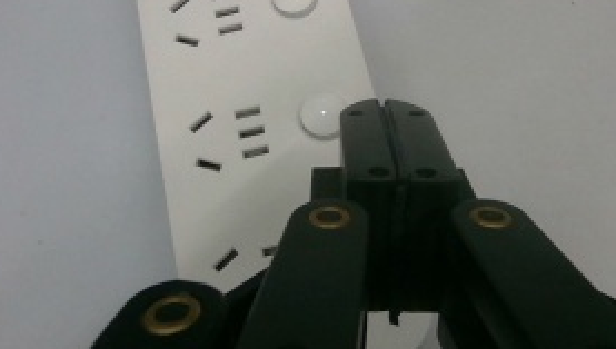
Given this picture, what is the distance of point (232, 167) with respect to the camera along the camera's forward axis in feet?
0.49

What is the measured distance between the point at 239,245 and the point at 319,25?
0.07 m

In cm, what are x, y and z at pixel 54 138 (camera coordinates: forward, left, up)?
(18.6, 9.3, 1.3)

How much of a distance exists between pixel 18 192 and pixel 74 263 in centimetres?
3.5

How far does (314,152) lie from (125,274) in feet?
0.26

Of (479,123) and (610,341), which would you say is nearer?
(610,341)

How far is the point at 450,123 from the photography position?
17.5cm

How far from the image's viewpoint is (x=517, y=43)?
18.0 cm

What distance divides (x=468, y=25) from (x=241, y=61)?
0.09 meters

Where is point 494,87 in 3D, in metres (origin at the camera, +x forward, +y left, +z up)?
(0.177, -0.071, 0.033)

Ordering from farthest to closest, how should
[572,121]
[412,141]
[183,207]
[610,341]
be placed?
[572,121]
[183,207]
[412,141]
[610,341]

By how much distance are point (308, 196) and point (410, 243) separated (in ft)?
0.22

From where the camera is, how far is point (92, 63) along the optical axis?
192mm

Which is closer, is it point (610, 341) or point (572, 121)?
point (610, 341)

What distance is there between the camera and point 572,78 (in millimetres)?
174

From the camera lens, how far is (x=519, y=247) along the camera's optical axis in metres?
0.07

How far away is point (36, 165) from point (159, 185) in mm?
47

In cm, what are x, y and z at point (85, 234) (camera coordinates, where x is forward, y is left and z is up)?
(17.5, 7.7, -2.1)

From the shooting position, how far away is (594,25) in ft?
0.58

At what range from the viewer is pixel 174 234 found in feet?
0.48

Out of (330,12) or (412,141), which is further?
(330,12)

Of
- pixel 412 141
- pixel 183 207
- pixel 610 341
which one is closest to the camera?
pixel 610 341

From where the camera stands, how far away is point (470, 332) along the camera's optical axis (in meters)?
0.07
